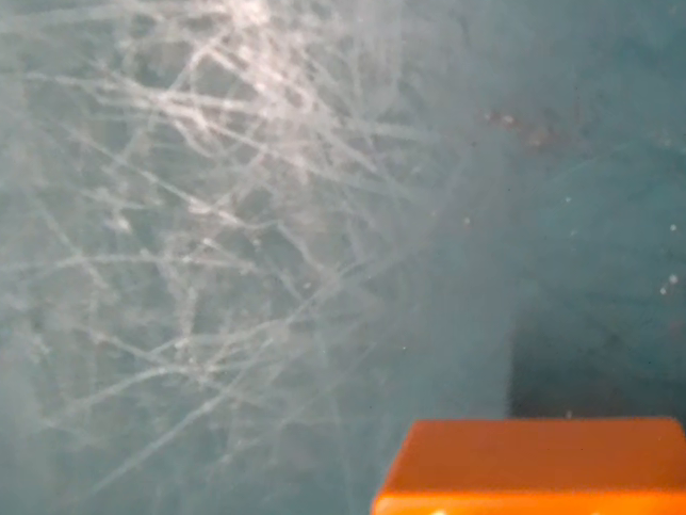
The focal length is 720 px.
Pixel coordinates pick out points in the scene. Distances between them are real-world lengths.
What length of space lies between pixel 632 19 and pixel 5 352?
0.100 metres

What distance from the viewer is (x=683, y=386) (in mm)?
97

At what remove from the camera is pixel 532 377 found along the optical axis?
102 millimetres

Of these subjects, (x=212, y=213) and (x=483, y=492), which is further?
(x=212, y=213)

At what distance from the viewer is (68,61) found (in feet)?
0.373

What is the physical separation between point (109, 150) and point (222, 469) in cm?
4.6

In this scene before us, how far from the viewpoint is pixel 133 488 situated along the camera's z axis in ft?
0.392

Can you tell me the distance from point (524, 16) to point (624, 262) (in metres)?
0.036

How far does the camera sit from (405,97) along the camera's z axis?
102mm

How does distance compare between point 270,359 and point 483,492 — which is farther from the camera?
point 270,359

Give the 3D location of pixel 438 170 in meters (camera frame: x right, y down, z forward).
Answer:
(0.014, -0.012, 0.102)

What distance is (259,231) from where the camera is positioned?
0.110 m

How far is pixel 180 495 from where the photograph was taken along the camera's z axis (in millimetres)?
118

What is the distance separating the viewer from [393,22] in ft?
0.332

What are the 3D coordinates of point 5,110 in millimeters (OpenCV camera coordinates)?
(-44, -20, 117)

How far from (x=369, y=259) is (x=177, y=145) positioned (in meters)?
0.031

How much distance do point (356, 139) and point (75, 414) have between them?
2.18 inches

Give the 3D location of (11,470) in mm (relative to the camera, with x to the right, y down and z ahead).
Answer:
(-45, 28, 124)

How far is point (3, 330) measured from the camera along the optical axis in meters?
0.121
